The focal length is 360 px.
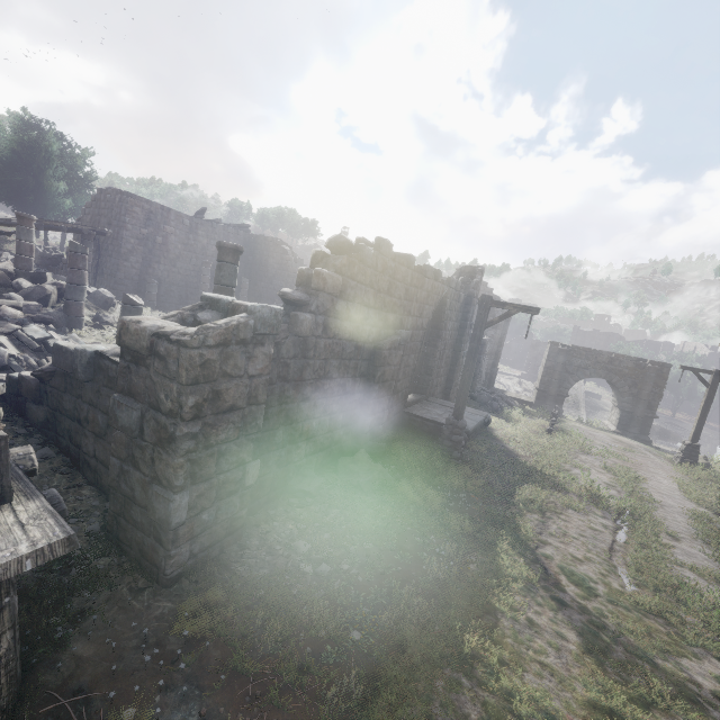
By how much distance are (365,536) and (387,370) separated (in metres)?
4.33

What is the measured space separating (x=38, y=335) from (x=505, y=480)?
12805mm

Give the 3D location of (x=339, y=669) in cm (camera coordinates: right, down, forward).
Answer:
(-23, 337, 391)

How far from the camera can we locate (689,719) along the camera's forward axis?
13.0 feet

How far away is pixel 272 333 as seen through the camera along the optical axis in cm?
507

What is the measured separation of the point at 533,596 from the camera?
533cm

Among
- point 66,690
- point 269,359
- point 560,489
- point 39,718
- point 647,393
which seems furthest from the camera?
point 647,393

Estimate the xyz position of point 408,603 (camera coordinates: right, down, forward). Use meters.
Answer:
(0.68, 3.37, 4.99)

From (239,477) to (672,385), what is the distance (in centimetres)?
6515

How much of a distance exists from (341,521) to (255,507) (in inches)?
59.9

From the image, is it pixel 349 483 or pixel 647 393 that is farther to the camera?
pixel 647 393

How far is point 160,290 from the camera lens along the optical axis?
24.2 meters

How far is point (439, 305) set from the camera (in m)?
13.5

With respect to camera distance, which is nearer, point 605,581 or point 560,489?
point 605,581

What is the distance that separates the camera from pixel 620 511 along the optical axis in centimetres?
865

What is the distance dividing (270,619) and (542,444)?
13.0 metres

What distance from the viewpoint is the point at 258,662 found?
383 centimetres

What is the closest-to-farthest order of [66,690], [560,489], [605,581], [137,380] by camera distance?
[66,690] → [137,380] → [605,581] → [560,489]

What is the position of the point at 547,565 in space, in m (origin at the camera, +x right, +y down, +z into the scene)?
(3.20, 3.51, 6.15)

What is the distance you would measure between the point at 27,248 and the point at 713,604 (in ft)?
67.9

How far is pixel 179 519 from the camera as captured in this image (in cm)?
435

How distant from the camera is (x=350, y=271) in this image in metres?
7.22

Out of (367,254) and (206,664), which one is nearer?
(206,664)
